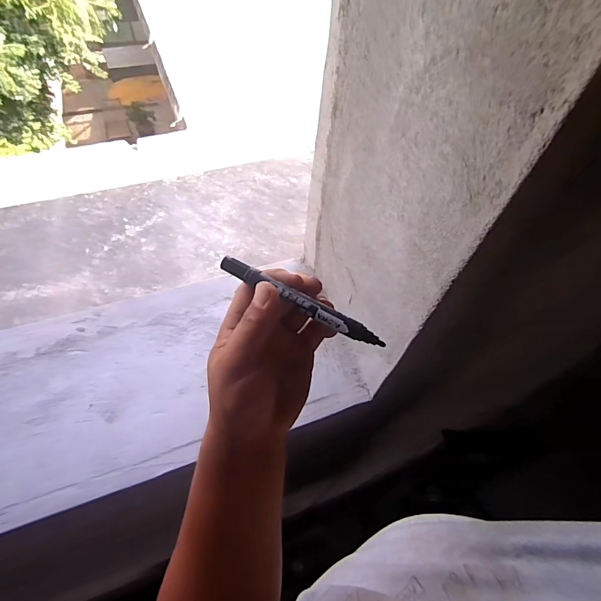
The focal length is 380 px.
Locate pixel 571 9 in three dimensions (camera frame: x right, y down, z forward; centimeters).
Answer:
(16.9, -18.1, 23.6)

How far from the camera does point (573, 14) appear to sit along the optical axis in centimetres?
23.6

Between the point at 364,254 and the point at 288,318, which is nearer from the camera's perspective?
the point at 288,318

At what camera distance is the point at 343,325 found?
0.921 ft

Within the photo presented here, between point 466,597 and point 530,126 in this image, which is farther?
point 466,597

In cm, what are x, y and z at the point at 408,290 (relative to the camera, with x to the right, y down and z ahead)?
(14.4, -1.3, 50.3)

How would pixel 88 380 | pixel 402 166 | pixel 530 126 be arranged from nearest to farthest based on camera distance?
pixel 530 126, pixel 402 166, pixel 88 380

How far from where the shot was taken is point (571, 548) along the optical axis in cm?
29.5

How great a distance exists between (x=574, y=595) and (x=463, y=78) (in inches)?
15.93

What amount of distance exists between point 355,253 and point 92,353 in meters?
0.542

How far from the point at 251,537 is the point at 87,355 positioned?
1.895 ft

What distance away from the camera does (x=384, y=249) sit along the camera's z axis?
53.9cm

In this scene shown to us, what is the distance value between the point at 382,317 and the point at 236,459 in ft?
1.198

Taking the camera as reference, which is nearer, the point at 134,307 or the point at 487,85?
the point at 487,85

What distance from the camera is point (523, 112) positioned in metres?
0.285

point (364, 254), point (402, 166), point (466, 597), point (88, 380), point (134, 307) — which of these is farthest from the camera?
point (134, 307)

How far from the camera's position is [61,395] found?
69.5 centimetres

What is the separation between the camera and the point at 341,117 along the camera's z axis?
1.816 ft

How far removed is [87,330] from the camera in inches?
30.24

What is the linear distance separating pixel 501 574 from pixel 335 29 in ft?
2.052

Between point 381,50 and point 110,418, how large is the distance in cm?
69.6

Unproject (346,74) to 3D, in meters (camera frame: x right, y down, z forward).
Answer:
(0.061, -0.304, 0.510)

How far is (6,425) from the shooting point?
65.2 cm
